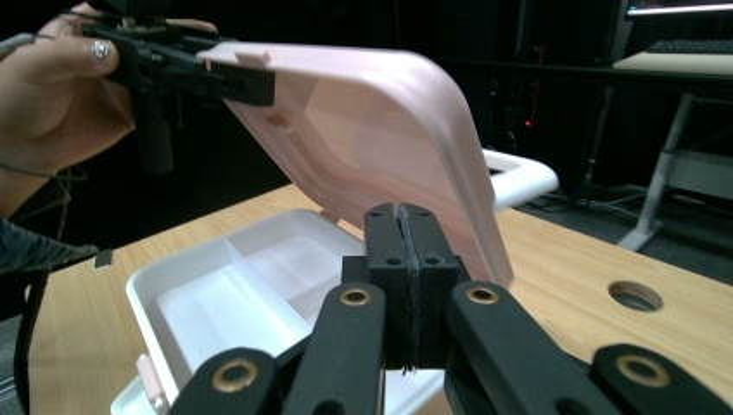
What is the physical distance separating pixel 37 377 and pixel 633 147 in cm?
230.0

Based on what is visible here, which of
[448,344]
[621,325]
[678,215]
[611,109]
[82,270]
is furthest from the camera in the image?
[611,109]

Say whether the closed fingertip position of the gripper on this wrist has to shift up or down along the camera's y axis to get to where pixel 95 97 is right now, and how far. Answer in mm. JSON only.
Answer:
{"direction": "up", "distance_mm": 84}

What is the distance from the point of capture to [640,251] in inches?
59.27

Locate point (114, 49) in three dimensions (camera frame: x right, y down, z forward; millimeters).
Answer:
(-150, -95, 224)

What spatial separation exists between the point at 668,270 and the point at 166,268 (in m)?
0.530

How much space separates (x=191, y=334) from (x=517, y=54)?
83.46 inches

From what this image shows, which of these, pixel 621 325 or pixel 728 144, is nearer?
pixel 621 325

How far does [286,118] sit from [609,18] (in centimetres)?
186.7

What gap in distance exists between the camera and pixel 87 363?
37.4 centimetres

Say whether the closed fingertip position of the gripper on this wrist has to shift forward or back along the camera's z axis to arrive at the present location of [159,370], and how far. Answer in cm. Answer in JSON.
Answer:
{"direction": "forward", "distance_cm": 8.5}

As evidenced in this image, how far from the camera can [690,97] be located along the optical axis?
131.3 cm

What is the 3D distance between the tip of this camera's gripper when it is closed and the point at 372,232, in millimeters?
20

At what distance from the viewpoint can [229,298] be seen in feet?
0.935

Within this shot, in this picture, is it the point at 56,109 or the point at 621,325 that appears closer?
the point at 56,109

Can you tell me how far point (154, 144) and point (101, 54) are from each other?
8.1 cm

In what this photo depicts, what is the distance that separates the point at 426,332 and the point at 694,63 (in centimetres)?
125.9

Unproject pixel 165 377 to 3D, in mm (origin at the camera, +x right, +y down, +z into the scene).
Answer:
(-104, 88, 193)

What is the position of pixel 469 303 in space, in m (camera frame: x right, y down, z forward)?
(0.018, 0.017, 0.066)

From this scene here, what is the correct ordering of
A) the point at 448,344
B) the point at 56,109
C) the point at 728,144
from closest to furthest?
the point at 448,344
the point at 56,109
the point at 728,144

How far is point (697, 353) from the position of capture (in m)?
0.336

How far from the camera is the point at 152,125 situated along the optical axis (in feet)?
0.912

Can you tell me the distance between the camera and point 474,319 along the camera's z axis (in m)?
0.062

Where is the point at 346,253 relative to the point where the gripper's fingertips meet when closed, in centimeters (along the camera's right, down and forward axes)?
(-2.5, 3.2, 19.9)

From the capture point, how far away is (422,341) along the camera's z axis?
8.0cm

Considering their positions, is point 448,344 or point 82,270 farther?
point 82,270

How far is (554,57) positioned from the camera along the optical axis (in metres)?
1.832
